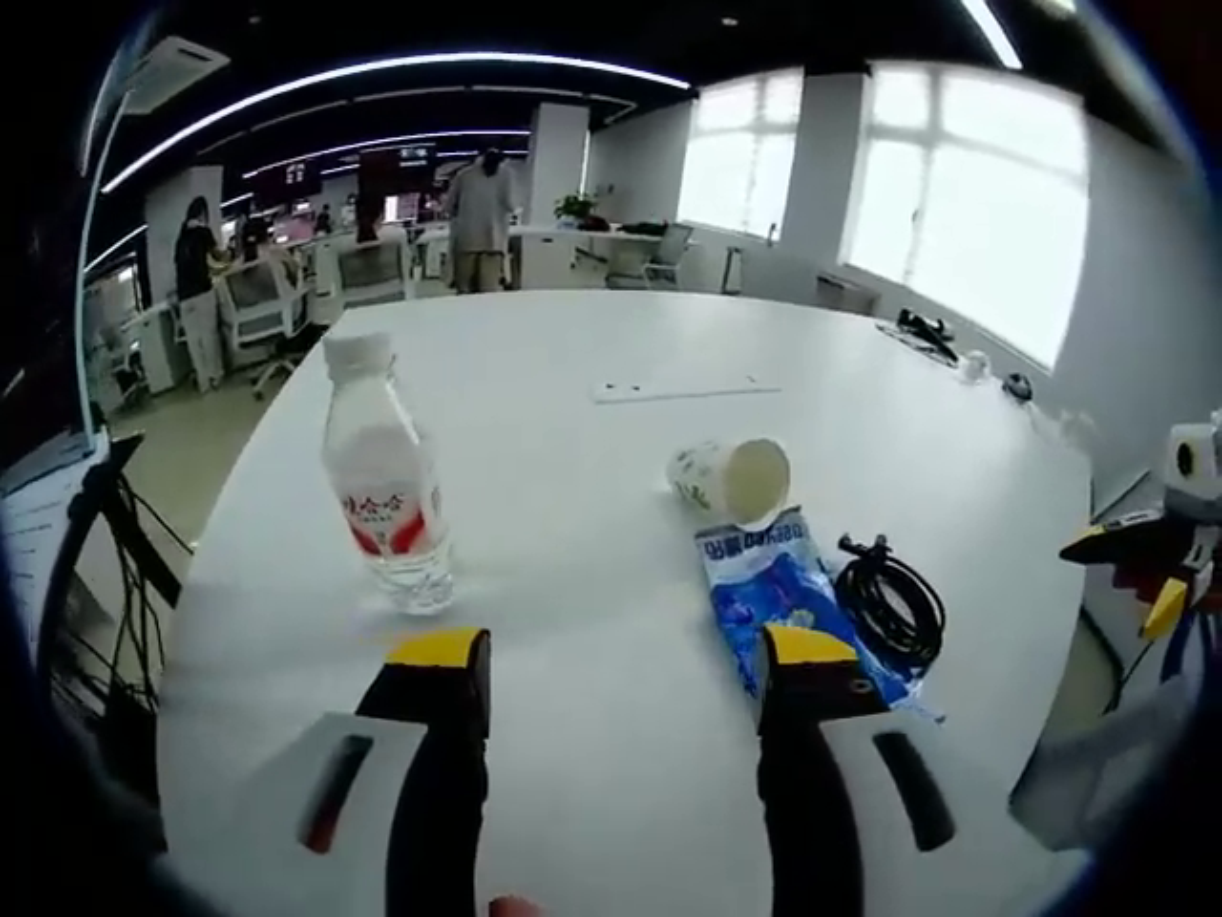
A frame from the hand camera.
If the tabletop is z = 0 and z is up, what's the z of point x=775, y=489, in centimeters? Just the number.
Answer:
5.0
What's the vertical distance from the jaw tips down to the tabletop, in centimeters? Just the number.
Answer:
11.2
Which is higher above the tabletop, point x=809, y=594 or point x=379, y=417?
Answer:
point x=379, y=417
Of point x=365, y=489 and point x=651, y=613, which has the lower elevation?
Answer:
point x=651, y=613
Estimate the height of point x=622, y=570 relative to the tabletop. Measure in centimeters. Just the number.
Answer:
0.0
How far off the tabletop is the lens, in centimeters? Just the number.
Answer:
22.4
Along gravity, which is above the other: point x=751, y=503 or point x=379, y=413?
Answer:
point x=379, y=413
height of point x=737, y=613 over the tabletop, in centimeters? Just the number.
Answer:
2.3
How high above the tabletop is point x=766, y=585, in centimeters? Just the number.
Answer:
2.9
